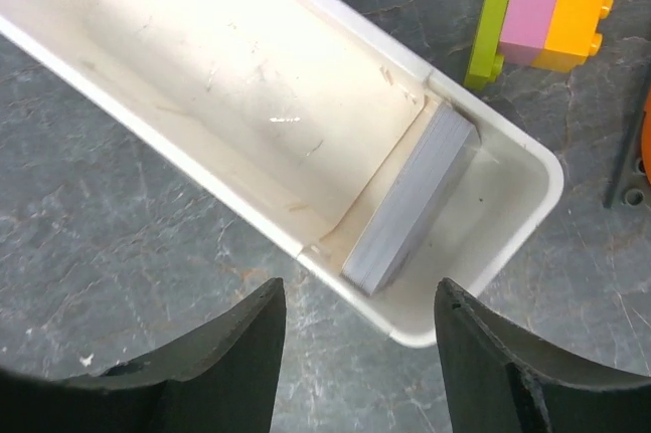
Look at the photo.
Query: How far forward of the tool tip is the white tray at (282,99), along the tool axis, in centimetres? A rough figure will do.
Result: 13 cm
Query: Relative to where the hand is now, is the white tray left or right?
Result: left
